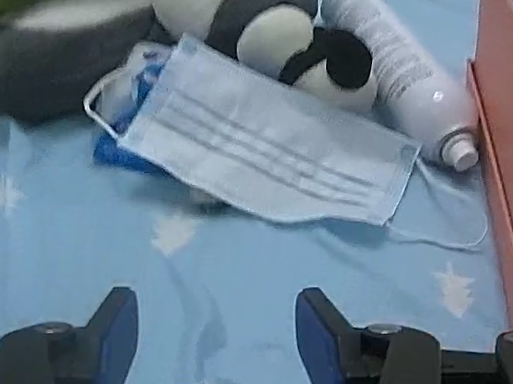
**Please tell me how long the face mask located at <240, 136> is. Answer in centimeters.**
17.3cm

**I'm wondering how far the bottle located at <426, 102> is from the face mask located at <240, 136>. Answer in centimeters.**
12.3cm

